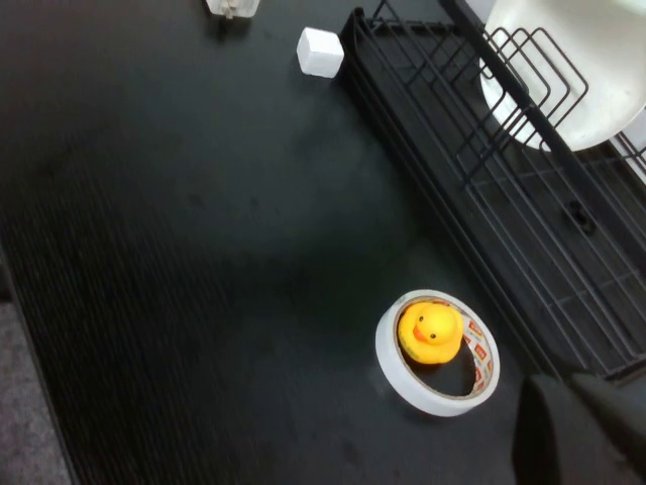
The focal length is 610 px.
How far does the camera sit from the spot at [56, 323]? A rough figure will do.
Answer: 365 mm
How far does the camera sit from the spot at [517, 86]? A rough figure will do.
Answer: 489 mm
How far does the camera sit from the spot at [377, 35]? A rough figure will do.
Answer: 635 mm
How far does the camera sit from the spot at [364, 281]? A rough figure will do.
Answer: 475 mm
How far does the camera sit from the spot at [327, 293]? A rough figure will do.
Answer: 456 mm
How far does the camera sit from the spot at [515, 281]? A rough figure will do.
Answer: 526 mm
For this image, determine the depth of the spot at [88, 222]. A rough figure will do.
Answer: 410 mm
